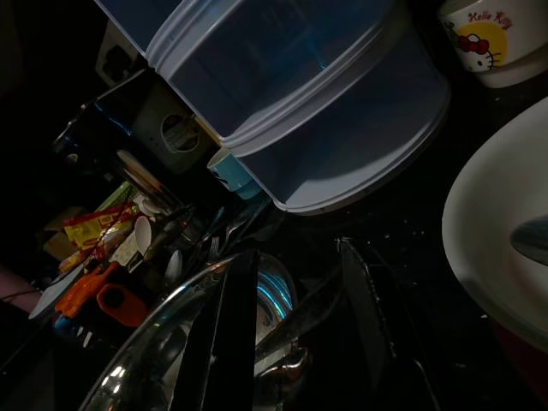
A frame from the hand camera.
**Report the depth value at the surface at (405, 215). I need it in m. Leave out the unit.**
0.280

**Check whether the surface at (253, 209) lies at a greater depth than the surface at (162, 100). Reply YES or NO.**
NO

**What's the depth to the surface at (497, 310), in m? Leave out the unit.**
0.119

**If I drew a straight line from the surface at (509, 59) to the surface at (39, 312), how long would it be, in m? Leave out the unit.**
1.086

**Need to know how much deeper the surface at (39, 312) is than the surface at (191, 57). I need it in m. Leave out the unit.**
0.578

